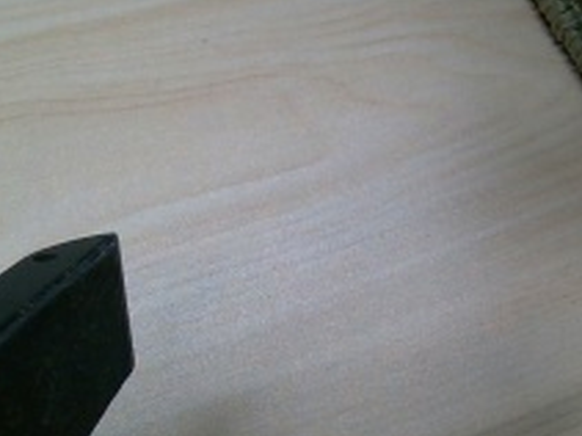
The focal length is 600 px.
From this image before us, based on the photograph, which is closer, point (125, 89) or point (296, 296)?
point (296, 296)

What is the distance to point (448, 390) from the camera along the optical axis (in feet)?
0.37

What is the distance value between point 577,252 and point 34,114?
0.13 metres

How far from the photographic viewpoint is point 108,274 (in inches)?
3.41

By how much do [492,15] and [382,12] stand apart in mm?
30

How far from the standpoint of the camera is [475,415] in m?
0.11

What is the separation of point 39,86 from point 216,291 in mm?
71

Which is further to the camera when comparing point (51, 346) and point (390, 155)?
point (390, 155)

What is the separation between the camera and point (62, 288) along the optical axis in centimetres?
7.6

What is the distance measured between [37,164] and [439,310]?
9.6 centimetres

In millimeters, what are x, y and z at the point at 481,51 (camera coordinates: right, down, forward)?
(50, -43, 153)

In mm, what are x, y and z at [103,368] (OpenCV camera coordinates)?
(-25, 21, 85)

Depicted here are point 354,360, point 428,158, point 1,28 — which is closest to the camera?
point 354,360

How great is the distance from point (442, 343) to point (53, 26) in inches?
4.98

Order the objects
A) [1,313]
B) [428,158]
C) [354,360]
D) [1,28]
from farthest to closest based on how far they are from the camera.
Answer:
[1,28], [428,158], [354,360], [1,313]

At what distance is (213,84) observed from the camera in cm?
15.3

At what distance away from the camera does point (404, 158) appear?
139mm

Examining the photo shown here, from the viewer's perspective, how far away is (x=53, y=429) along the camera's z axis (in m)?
0.07

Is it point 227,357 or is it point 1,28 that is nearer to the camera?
point 227,357

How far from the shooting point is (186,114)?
0.490 ft

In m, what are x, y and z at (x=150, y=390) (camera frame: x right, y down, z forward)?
(-0.026, 0.033, 0.117)

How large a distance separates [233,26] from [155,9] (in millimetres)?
21

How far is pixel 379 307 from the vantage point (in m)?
0.12
